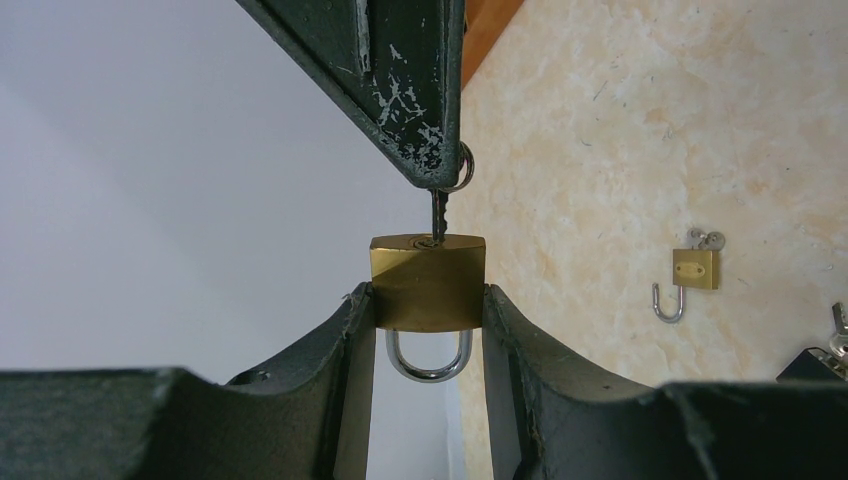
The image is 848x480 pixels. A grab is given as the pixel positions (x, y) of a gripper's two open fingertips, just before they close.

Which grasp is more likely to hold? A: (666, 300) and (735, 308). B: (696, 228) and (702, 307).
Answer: B

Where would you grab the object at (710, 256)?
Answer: [[666, 266], [735, 269]]

